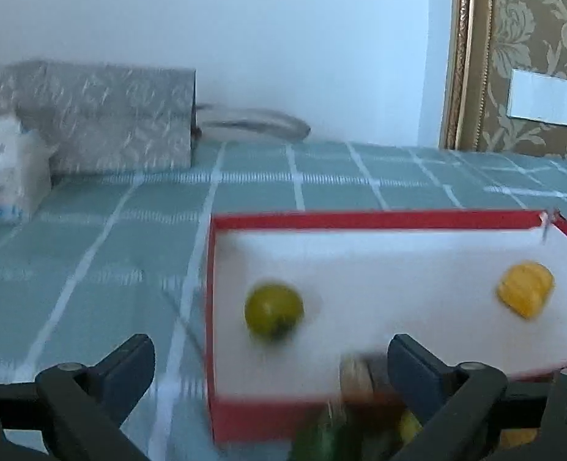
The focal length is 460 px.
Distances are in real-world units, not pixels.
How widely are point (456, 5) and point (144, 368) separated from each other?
0.759 meters

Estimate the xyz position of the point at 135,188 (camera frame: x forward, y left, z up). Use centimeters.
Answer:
(48.3, 16.2, 4.6)

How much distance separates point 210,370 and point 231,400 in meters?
0.025

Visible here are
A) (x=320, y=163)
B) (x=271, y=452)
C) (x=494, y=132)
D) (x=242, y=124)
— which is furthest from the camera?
(x=494, y=132)

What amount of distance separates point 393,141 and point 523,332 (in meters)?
0.628

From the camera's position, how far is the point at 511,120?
763 millimetres

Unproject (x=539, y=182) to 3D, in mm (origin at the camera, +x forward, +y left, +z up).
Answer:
(596, -375, 71)

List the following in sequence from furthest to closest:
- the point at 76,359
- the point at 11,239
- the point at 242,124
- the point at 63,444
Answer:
the point at 242,124 > the point at 11,239 > the point at 76,359 > the point at 63,444

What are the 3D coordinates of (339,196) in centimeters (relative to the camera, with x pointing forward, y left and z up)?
(48.9, -6.0, 3.6)

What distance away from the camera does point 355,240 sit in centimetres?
36.9

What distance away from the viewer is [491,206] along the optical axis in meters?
0.490

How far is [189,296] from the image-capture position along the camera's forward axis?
30.8cm

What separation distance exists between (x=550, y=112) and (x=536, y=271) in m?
0.618

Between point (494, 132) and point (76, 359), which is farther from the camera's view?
point (494, 132)

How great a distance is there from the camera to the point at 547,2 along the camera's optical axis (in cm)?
67.1

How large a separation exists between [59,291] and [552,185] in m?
0.621

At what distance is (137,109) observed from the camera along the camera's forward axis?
0.501 meters

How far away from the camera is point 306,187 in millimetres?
509

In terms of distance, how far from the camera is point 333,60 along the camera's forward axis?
2.582 ft

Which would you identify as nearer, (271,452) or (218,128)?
(271,452)

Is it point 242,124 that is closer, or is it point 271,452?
point 271,452

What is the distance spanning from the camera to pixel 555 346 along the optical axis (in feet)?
0.879

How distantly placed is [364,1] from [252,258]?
609 millimetres
